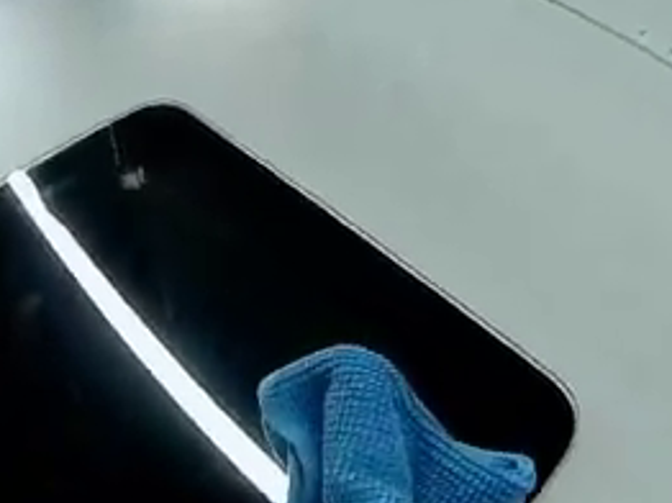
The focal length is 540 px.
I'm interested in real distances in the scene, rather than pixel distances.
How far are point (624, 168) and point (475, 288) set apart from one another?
12.9 centimetres

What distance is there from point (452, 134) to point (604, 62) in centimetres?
18.0

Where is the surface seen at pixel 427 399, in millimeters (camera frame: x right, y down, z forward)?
(26, 42, 150)

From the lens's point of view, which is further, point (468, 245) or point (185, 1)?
point (185, 1)

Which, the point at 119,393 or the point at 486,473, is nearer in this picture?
the point at 486,473

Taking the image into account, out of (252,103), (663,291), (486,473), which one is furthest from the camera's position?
(252,103)

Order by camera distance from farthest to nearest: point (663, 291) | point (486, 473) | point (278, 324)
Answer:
1. point (663, 291)
2. point (278, 324)
3. point (486, 473)

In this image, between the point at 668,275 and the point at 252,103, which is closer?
the point at 668,275

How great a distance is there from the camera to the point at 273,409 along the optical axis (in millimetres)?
135

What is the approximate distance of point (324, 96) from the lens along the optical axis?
26.2cm

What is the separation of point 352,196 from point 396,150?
3.9 cm

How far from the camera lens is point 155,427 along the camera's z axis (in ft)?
0.456

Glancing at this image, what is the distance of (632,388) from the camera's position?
15.9 cm

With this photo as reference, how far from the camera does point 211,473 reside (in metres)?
0.131

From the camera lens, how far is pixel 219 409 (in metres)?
0.145

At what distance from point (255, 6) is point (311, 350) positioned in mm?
271

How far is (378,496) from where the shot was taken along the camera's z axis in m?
0.101

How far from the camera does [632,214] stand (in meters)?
0.222

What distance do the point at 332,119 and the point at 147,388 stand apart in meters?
0.152

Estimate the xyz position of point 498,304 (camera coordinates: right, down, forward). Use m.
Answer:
(0.056, 0.018, 0.180)

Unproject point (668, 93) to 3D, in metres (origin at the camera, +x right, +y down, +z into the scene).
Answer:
(0.234, -0.117, 0.321)

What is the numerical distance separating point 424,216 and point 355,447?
0.115 metres

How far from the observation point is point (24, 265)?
0.574ft
